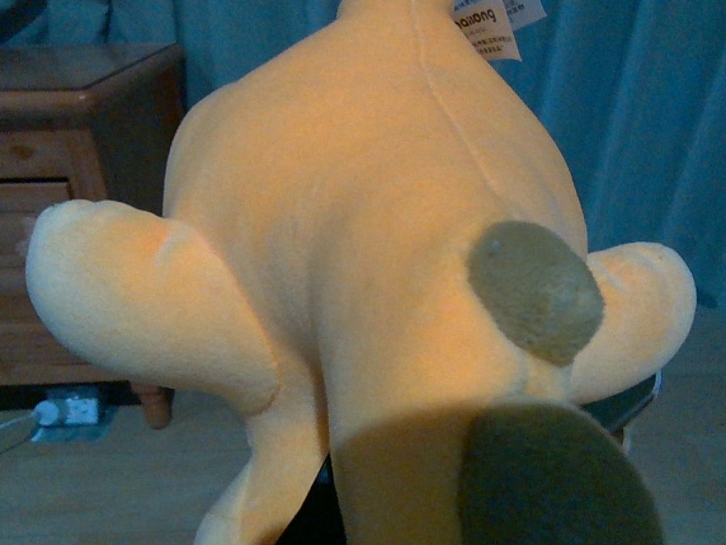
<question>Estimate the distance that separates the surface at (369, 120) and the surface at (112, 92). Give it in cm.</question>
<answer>59 cm</answer>
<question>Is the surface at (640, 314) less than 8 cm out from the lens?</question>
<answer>No</answer>
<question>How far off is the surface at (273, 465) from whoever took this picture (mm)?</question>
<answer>110 mm</answer>
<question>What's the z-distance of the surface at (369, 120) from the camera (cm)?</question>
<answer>10 cm</answer>
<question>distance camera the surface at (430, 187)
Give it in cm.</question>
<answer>8 cm</answer>
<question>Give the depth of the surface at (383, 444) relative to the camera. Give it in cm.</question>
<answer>7 cm</answer>
